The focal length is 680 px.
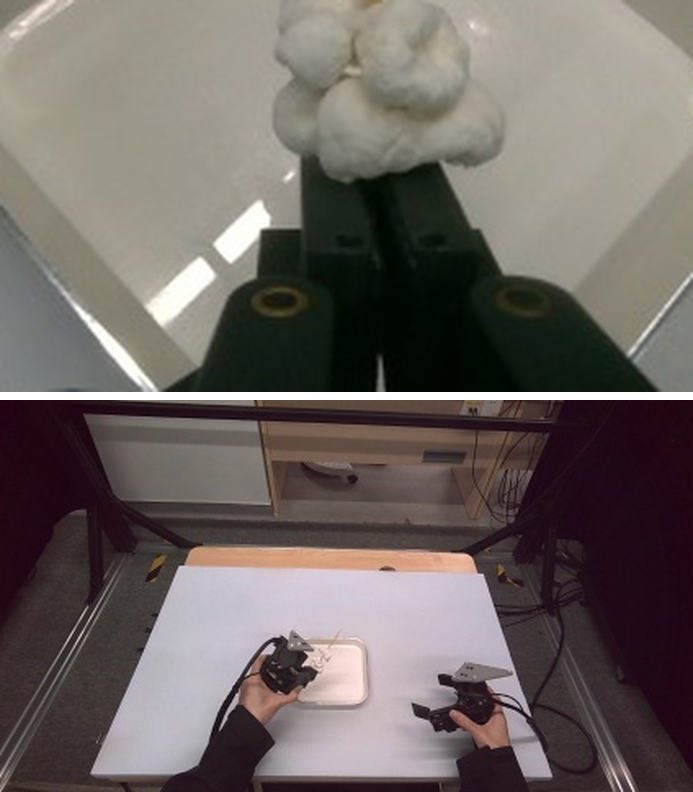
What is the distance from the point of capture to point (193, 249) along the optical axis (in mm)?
140

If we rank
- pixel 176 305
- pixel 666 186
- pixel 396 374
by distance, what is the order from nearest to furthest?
pixel 396 374 → pixel 176 305 → pixel 666 186

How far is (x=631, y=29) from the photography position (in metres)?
0.17

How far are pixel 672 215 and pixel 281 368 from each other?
12.2 cm

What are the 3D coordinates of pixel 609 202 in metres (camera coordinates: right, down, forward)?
(0.058, 0.001, 0.156)

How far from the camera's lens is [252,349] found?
65 mm

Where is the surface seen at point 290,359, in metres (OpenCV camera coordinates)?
(-0.005, 0.015, 0.064)

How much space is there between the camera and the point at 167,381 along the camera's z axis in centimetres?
11.8

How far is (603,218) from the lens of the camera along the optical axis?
0.15 metres

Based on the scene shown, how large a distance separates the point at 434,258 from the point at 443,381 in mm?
14

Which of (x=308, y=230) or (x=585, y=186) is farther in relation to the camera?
(x=585, y=186)

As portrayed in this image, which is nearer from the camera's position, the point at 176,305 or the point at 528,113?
the point at 176,305

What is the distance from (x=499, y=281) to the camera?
0.249 ft

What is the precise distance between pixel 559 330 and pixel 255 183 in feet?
0.29

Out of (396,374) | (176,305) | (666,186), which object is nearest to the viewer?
(396,374)

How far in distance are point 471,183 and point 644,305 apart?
41mm

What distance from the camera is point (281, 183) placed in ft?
0.48

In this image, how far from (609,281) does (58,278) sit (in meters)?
0.11

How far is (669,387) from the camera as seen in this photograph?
148 mm

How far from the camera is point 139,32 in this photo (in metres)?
0.15

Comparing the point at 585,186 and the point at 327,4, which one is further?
the point at 585,186

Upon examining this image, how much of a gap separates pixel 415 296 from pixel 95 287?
0.241ft

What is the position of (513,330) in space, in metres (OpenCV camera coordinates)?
(0.016, 0.013, 0.068)
